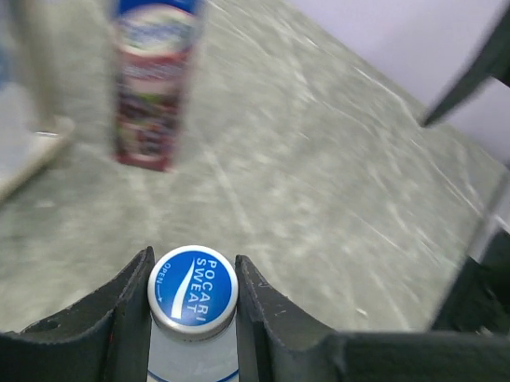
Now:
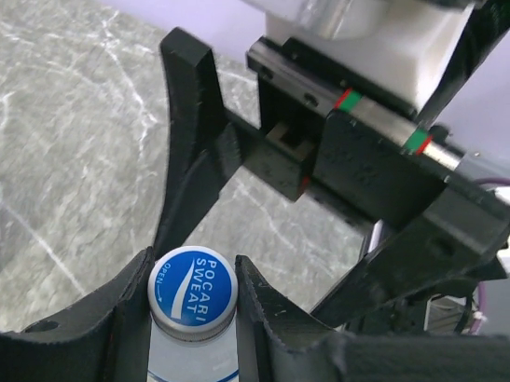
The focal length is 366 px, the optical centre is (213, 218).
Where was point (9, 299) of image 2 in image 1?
[182, 187]
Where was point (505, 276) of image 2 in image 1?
out of view
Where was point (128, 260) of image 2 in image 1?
[274, 192]
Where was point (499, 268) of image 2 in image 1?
out of view
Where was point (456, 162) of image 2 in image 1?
out of view
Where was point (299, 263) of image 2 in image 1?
[411, 245]
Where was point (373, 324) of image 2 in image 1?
[468, 314]
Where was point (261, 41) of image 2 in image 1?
moved
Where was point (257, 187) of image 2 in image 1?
[386, 176]
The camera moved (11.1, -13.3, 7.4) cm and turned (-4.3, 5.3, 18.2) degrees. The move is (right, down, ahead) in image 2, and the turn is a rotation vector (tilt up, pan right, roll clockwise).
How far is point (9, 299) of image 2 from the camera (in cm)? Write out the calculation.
Same point in image 1: (182, 187)
Lens distortion: small
Corrected for the turn = (182, 187) rotated by (4.3, -5.3, -18.2) degrees = (135, 176)
Parallax in x = 135 - 9 = 126 px
Pixels from centre = 135 - 213 = -78 px
Depth = (focal length * move right - pixels from centre * move ahead) / parallax = (366 * 11.1 - (-78) * 7.4) / 126 = (4062.6 - (-577.2)) / 126 = 4639.8 / 126 = 36.8 cm
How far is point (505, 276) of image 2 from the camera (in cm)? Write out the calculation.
Same point in image 1: out of view, so can't triangulate
Depth ≈ 32.4 cm
